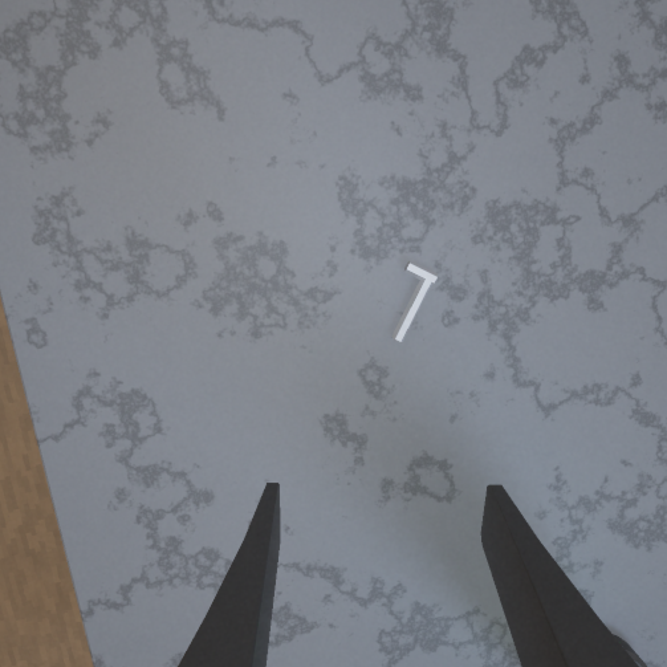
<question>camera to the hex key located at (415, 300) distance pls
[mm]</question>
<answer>around 370 mm</answer>
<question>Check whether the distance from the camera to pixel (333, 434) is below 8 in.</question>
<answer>no</answer>
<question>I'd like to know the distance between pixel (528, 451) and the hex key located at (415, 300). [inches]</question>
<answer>around 5 in</answer>
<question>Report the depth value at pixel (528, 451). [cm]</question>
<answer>around 40 cm</answer>
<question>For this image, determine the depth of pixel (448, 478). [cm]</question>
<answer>around 40 cm</answer>
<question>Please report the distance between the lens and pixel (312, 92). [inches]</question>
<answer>around 14 in</answer>
